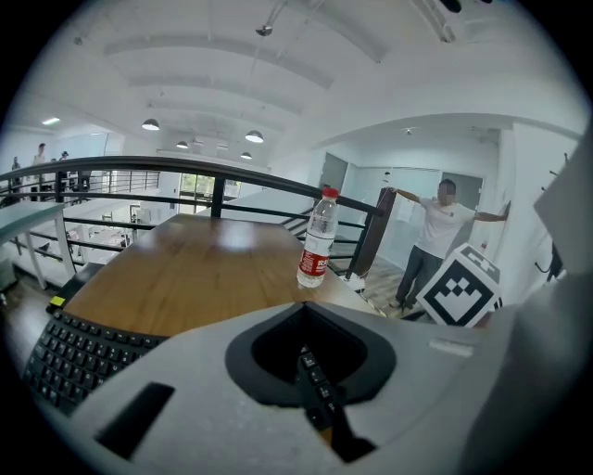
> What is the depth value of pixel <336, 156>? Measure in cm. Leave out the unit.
366.0
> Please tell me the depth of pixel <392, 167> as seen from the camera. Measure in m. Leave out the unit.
3.148
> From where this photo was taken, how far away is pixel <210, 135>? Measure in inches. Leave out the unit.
157.9
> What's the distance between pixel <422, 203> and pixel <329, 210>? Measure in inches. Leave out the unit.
66.6
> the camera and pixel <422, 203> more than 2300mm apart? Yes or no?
no
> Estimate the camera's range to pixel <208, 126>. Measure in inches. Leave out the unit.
143.5
